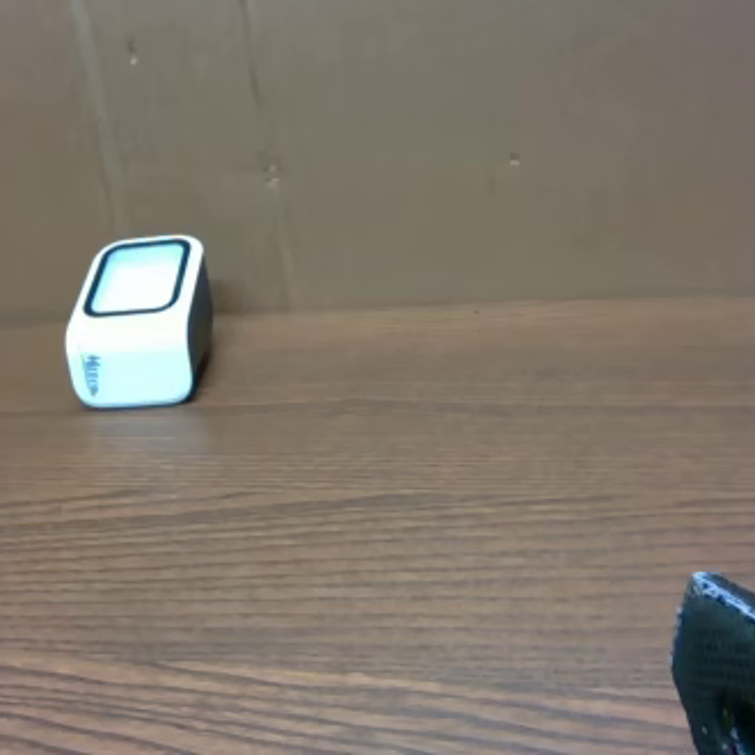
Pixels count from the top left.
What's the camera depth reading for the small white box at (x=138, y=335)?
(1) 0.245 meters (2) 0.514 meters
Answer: 2
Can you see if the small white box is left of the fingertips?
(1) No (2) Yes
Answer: 2
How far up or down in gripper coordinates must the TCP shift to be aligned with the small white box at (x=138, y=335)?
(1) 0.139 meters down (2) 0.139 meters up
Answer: 1
